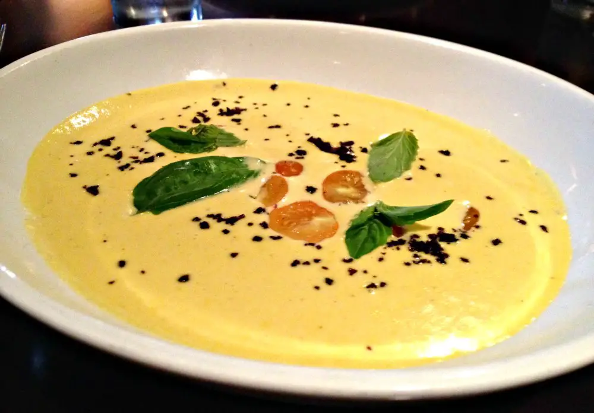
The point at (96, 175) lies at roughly 297 mm from the camera.
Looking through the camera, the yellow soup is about 255 mm away.
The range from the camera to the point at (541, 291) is 258 mm.
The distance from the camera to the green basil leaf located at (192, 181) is 286 mm.
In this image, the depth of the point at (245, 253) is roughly 261 mm.
